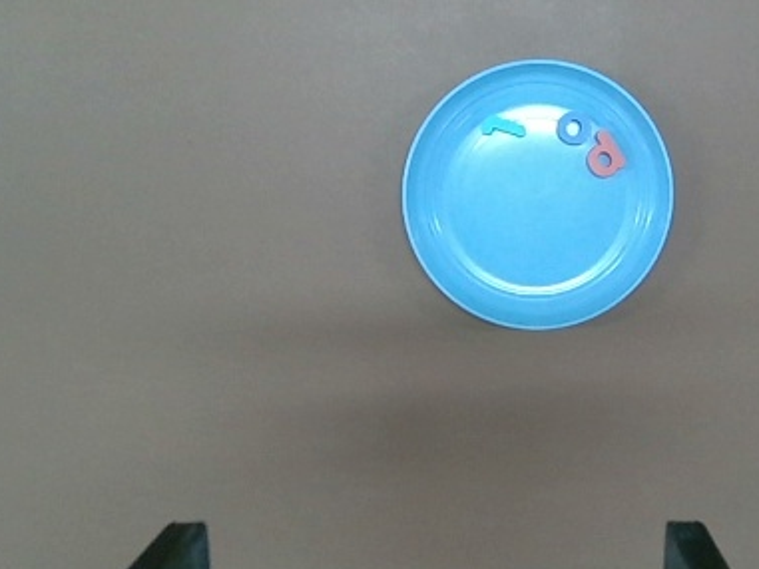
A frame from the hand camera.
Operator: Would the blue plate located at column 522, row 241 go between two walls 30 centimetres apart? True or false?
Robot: true
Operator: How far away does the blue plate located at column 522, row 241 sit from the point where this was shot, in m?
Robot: around 0.583 metres
